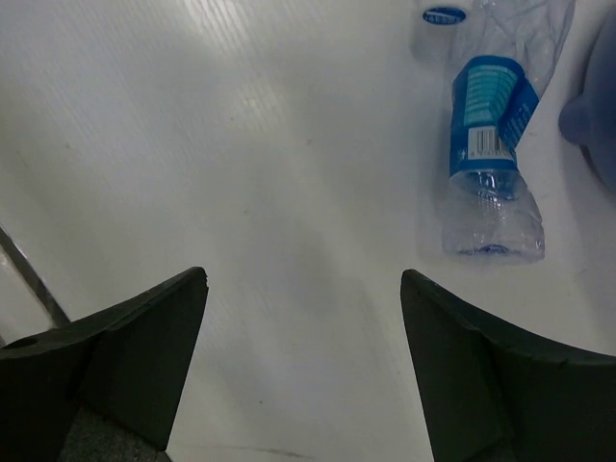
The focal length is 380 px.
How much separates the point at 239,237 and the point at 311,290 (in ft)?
0.20

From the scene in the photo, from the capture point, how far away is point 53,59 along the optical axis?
0.724 feet

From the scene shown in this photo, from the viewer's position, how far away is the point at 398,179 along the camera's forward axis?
0.851 feet

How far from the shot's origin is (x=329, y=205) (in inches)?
10.08

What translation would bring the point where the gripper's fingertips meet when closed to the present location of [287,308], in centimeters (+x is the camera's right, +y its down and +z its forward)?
(-1.5, 3.7, 11.4)

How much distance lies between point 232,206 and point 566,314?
10.58 inches

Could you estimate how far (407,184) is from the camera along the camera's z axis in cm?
26.1

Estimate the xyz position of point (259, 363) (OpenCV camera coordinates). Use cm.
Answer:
(-4.1, 9.6, 26.7)

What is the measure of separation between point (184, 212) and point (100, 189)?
0.05 meters

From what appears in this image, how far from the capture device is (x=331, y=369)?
0.28m

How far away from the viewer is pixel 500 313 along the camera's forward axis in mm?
286

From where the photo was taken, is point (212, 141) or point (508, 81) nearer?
point (508, 81)

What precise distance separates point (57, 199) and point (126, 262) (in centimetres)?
5.6

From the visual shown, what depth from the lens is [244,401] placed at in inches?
10.62

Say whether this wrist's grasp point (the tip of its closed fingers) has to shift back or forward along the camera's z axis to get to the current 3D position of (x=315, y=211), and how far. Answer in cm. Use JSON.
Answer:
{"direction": "forward", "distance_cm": 10.6}

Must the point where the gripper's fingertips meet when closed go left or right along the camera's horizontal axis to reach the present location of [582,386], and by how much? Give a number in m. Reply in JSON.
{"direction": "right", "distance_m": 0.040}

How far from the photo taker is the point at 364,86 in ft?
0.81

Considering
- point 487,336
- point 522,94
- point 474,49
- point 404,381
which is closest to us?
point 487,336

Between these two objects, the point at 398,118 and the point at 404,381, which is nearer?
the point at 398,118

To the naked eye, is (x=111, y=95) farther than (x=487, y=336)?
Yes

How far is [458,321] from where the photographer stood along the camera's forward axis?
0.09 meters

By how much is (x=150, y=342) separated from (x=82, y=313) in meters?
0.18

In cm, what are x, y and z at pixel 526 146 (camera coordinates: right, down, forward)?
(15.1, -5.8, 26.8)

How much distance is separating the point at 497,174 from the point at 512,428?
0.15 metres

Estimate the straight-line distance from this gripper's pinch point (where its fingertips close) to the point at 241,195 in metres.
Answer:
0.12

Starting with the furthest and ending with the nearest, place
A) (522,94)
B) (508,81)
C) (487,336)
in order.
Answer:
1. (522,94)
2. (508,81)
3. (487,336)

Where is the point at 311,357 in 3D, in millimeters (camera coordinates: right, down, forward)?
(-4, 93, 271)
